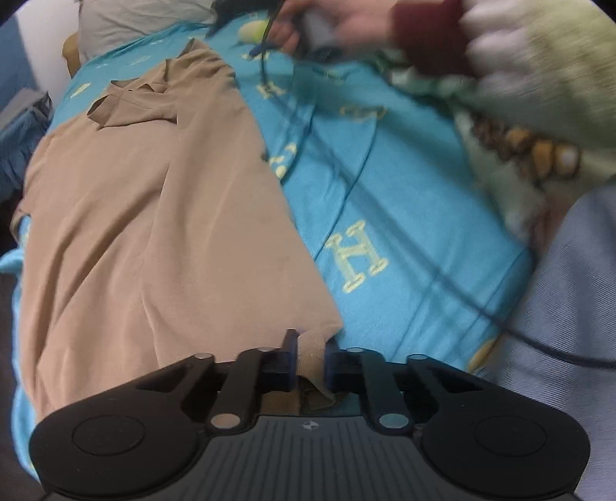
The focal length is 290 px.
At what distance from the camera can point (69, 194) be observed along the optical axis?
0.719 ft

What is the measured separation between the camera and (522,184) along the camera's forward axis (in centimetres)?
23.0

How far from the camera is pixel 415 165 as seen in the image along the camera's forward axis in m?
0.251

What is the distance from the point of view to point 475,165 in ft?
0.865

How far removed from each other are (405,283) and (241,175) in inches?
6.06

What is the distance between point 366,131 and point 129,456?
0.310 metres

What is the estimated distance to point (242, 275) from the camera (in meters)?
0.182

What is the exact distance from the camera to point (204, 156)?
0.773 ft

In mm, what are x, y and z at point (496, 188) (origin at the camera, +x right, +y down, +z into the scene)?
(183, -81, 234)

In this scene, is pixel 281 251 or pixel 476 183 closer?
pixel 281 251

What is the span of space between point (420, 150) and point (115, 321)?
31.4 cm

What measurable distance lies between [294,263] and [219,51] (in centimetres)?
56.4

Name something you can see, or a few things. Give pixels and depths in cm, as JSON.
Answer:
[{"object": "tan short-sleeved T-shirt", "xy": [154, 216], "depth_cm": 20.5}, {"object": "turquoise patterned bedsheet", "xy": [385, 192], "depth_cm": 22.8}]

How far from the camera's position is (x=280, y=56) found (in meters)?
0.414

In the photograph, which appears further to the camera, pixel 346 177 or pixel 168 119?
pixel 168 119

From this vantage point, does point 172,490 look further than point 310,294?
No

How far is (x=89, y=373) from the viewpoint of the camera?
0.477 ft

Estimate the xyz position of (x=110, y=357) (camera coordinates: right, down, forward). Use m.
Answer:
(-0.134, 0.058, 0.154)
